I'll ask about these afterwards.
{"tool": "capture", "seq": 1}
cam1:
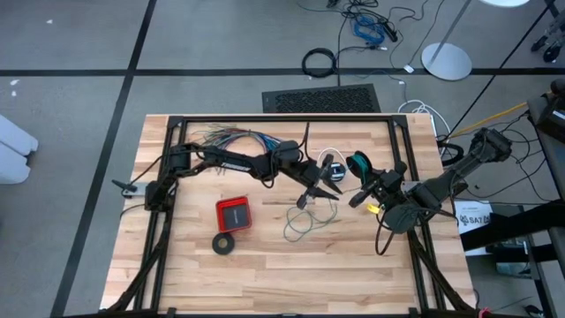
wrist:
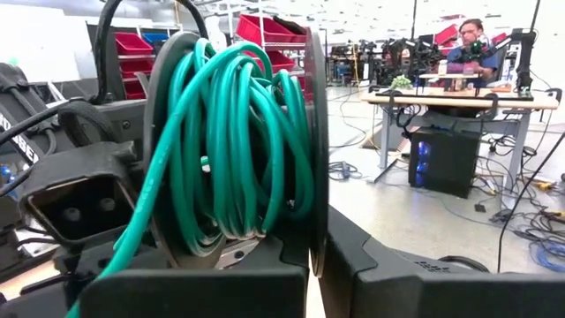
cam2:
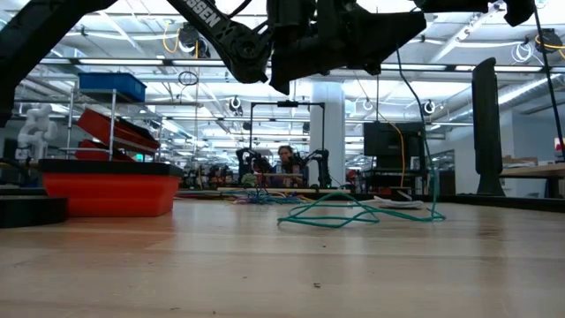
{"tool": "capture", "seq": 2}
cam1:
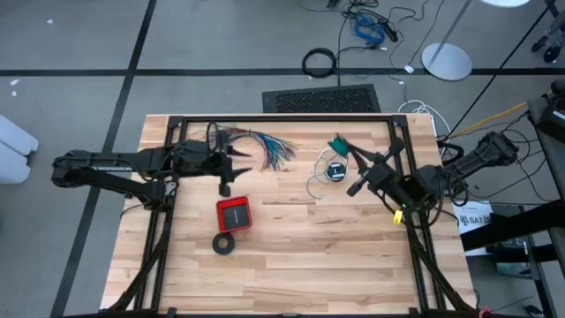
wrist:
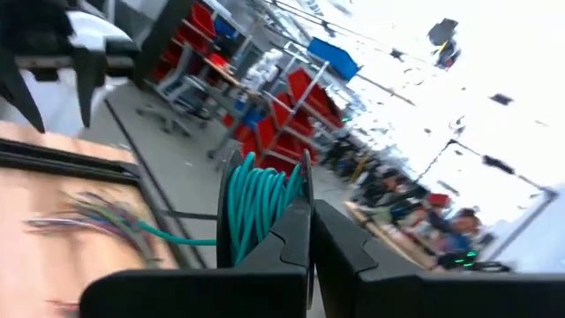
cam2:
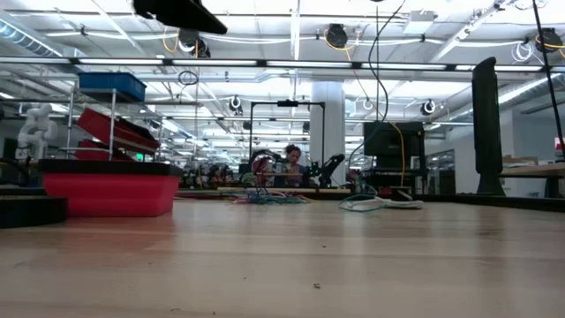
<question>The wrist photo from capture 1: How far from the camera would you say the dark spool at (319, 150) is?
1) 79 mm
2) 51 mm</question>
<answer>1) 79 mm</answer>
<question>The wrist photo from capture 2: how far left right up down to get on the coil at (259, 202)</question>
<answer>20 mm left; 4 mm up</answer>
